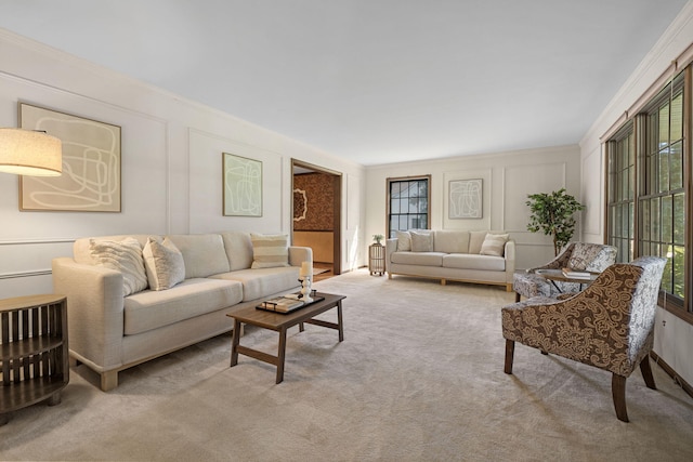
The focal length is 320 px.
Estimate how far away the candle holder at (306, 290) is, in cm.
263.1
